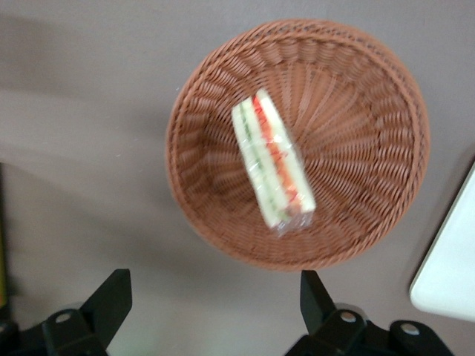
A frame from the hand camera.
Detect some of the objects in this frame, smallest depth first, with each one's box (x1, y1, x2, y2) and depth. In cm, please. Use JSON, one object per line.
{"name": "wrapped sandwich", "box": [232, 90, 316, 236], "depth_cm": 26.9}
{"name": "brown wicker basket", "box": [167, 19, 430, 271], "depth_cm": 34.5}
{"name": "white plastic board", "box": [410, 164, 475, 321], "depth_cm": 42.6}

